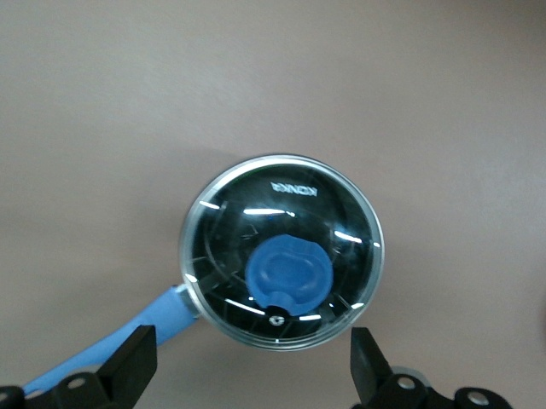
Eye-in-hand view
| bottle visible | No |
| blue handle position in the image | [111, 336] |
